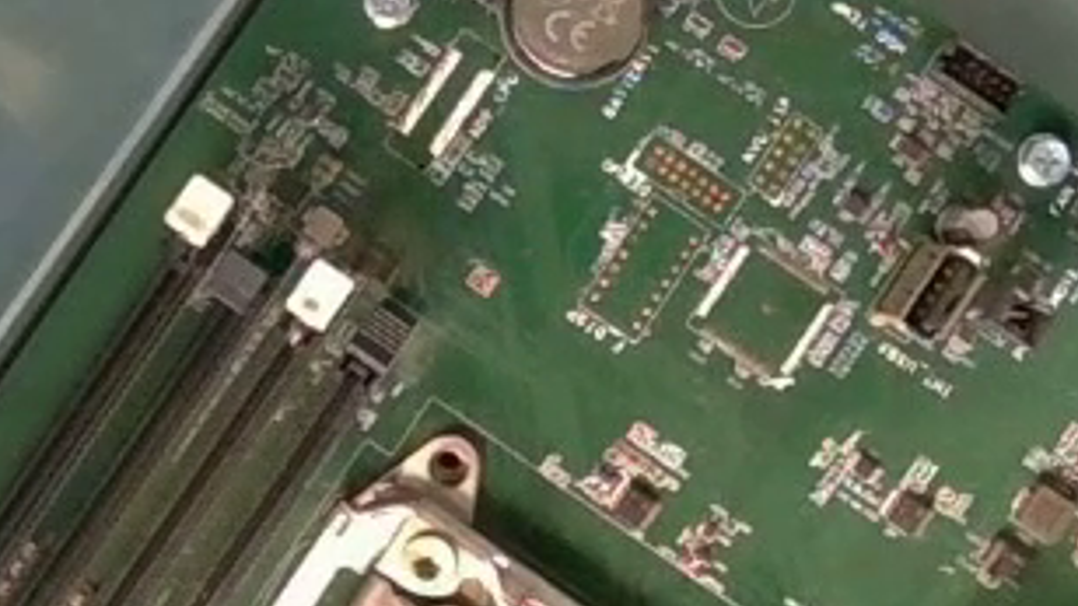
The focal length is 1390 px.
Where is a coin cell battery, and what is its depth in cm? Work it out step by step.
Location: (579, 5)
Opposite edges: (509, 10), (649, 10)
Apparent span = 649 - 509 = 140 px
Actual span ≈ 2.1 cm
Depth = focal length * actual span / apparent span = 1390 * 2.1 / 140 = 20.9 cm
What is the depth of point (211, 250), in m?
0.20
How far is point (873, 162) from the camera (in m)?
0.21
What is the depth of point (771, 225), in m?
0.21
